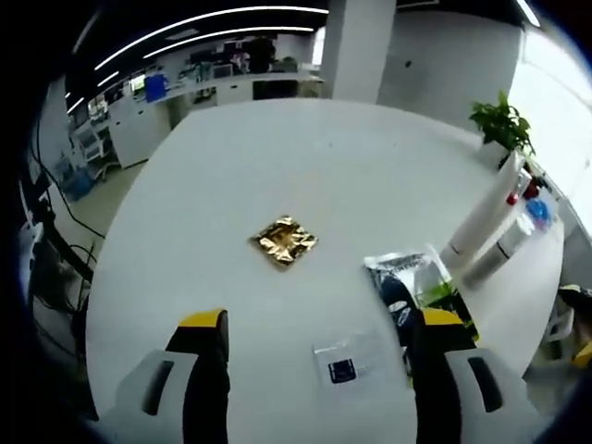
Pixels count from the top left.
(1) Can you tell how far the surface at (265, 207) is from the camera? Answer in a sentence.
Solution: From the lens, the surface at (265, 207) is about 27 cm away.
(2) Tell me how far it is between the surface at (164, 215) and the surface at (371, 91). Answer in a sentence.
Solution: The distance of the surface at (164, 215) from the surface at (371, 91) is about 290 cm.
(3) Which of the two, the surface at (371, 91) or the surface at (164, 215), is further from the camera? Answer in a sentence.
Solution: Given the surface at (371, 91) and the surface at (164, 215), the farther one from the lens is the surface at (371, 91).
